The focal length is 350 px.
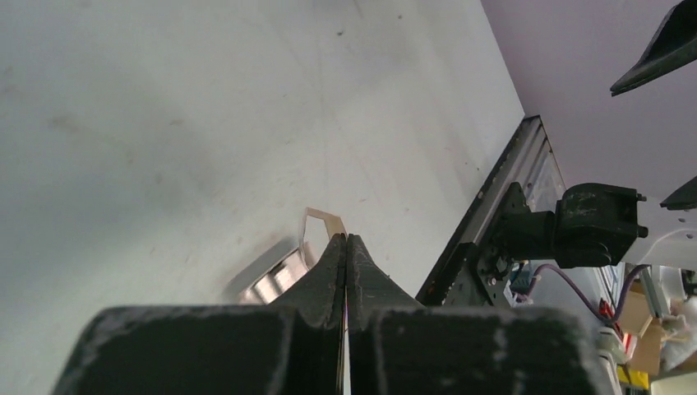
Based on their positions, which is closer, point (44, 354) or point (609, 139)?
point (44, 354)

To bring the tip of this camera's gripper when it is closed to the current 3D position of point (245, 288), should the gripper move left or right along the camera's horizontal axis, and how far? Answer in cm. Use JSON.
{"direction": "left", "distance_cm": 6.8}

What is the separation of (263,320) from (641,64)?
0.228 metres

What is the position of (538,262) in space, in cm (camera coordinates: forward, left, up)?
(54.3, -29.2, -9.9)

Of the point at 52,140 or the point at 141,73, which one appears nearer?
the point at 52,140

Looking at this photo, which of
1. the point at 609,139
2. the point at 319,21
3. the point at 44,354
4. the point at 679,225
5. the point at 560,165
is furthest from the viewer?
the point at 560,165

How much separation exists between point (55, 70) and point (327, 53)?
200 mm

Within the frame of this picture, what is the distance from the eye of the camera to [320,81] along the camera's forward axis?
1.005 feet

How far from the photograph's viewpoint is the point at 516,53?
63.5 centimetres

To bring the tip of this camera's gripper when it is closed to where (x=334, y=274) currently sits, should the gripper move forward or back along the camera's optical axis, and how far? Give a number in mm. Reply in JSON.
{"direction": "back", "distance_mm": 51}

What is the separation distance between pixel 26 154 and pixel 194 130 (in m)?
0.083

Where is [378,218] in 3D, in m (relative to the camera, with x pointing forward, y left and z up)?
(0.331, -0.026, -0.018)

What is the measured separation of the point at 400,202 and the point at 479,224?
163 millimetres

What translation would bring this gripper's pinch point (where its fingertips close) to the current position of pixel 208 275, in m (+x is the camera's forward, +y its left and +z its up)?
(0.069, 0.086, -0.030)

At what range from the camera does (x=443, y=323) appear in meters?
0.033

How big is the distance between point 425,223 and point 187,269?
0.808ft

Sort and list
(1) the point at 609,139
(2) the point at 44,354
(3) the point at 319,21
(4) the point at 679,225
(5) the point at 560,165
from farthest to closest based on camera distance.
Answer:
(5) the point at 560,165
(1) the point at 609,139
(4) the point at 679,225
(3) the point at 319,21
(2) the point at 44,354

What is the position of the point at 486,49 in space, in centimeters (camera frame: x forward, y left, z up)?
(55.9, -21.7, 23.7)

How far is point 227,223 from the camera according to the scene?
232 mm

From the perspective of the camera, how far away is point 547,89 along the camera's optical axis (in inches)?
25.21

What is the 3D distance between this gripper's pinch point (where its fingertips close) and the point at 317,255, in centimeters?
13.3

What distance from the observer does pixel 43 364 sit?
0.162m

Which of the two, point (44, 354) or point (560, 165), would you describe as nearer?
point (44, 354)

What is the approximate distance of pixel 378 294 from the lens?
0.274ft

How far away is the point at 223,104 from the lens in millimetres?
241

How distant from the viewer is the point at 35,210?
168mm

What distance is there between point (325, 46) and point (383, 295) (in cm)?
28.4
